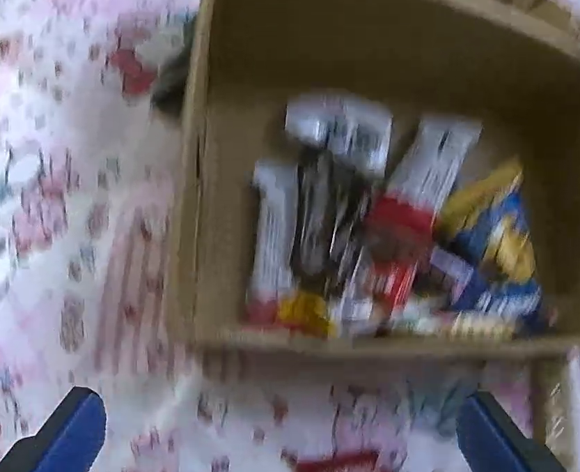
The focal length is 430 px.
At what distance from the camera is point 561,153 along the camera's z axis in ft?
0.957

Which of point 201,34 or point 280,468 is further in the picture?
point 280,468

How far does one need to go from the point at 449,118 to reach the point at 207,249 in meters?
0.204

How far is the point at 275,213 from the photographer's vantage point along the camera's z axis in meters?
0.239

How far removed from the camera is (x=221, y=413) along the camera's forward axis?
0.203m

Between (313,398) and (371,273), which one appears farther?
(371,273)

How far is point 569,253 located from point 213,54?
29.1cm

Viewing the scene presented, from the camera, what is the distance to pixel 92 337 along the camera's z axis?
8.05 inches

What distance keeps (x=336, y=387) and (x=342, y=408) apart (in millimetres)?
12

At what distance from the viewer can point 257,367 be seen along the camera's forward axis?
0.219 metres

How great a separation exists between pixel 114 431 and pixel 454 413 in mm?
192

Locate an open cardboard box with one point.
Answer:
[208,160]

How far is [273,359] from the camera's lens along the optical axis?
0.222 metres

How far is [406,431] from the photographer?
0.218 m

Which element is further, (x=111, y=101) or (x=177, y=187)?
(x=111, y=101)

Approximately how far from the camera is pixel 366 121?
276 millimetres

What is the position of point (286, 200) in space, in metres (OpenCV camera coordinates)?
(-0.002, -0.020, 0.243)

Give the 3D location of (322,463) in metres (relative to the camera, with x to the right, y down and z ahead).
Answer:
(0.017, 0.118, 0.200)
